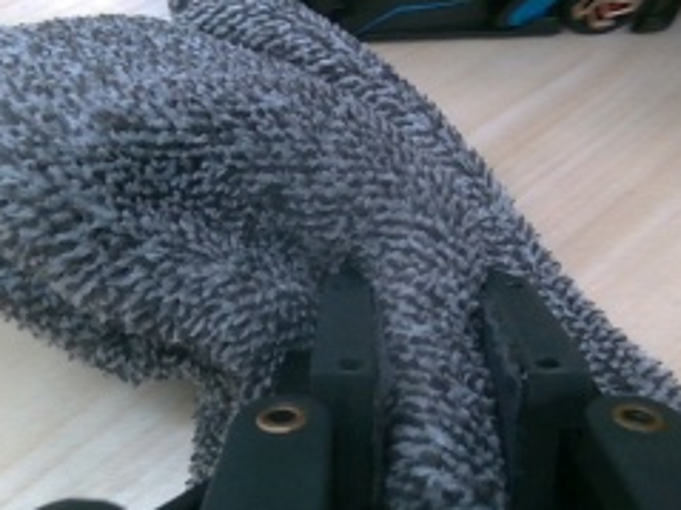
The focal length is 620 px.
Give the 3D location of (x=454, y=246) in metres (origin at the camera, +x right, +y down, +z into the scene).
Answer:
(0.017, -0.001, 0.094)

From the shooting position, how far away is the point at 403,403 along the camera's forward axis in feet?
0.264

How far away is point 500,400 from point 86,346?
0.060 meters

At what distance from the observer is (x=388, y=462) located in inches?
3.03

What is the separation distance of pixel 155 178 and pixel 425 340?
1.70 inches

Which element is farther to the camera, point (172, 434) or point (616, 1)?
point (616, 1)

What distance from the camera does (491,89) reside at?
0.516 ft

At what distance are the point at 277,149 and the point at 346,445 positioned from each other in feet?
0.140

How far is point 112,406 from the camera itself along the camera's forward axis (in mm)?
122

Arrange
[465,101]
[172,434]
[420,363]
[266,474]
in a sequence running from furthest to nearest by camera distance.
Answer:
[465,101]
[172,434]
[420,363]
[266,474]

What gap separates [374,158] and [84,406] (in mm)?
76

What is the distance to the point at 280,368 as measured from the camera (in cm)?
8.6

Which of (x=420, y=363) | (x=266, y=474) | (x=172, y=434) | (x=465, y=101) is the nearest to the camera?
(x=266, y=474)

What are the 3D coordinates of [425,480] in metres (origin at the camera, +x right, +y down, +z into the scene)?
(0.010, 0.027, 0.074)

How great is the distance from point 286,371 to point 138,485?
5.0cm

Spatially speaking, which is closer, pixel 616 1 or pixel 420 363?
pixel 420 363

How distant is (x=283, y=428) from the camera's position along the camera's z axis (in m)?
0.066

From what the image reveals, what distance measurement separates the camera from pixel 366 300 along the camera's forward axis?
0.086m

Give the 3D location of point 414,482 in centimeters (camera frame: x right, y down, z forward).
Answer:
(0.9, 2.8, 7.4)

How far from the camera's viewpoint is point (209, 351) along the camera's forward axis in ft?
0.286

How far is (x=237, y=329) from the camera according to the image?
86 millimetres

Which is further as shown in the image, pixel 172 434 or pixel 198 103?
pixel 172 434

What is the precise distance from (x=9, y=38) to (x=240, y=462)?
2.85 inches
